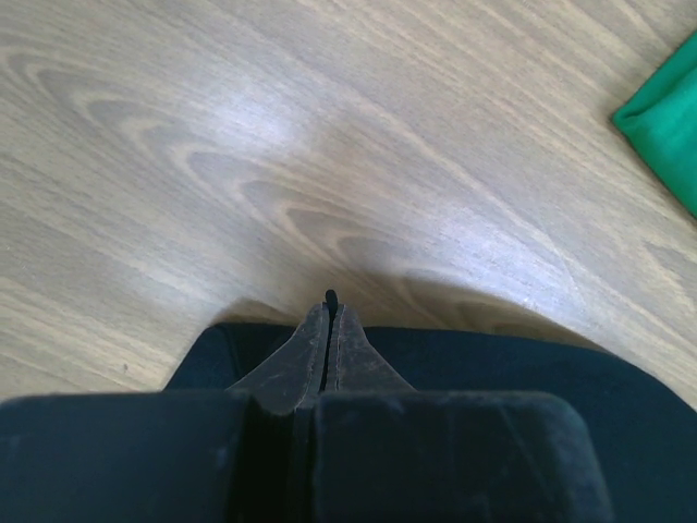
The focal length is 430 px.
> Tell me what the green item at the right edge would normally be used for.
Wiping or cleaning, if it's a cloth
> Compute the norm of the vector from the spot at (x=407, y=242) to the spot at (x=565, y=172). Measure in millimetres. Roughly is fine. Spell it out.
Eighty-four millimetres
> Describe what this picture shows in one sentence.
A dark gripper is over a folded dark navy or teal cloth on a wood-grain surface, with part of a green cloth at the right edge.
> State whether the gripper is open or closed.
Closed, or nearly so
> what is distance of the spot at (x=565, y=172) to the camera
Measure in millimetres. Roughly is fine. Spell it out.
Two hundred five millimetres
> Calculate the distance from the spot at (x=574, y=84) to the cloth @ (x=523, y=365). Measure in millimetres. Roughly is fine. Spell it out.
One hundred thirty-six millimetres
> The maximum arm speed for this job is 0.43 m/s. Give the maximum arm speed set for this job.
0.43 m/s
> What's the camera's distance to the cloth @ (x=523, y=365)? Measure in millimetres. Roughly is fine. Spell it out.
Two hundred twelve millimetres
